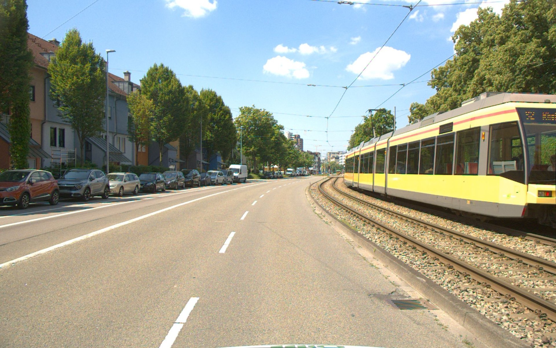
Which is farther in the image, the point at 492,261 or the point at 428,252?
the point at 428,252

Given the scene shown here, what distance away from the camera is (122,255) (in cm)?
837

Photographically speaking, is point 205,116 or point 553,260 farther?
point 205,116

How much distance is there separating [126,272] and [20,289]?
57.9 inches

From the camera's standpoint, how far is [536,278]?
23.0 feet

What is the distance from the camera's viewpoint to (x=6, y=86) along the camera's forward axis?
78.5ft

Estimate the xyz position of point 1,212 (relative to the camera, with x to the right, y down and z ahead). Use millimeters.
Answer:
(-10886, 1513, 18113)

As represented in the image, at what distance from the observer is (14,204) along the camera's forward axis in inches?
740

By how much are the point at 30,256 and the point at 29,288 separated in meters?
2.34

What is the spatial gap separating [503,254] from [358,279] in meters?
3.78

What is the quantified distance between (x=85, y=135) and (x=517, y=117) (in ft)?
104

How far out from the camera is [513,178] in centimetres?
1104

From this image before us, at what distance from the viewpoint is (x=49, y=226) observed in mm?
12564

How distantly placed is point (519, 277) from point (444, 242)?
3.48 meters

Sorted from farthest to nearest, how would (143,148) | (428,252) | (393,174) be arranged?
(143,148), (393,174), (428,252)

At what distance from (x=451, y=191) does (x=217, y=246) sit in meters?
8.36

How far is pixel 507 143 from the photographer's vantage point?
16.3m

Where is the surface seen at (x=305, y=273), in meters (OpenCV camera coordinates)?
(0.35, 1.49, 7.14)

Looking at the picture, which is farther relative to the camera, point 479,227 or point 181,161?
point 181,161

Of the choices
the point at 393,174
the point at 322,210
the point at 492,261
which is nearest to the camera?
the point at 492,261

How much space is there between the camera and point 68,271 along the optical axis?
22.9ft

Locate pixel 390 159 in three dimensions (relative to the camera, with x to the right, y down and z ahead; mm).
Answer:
(5259, -519, 22850)

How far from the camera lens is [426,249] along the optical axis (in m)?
9.22
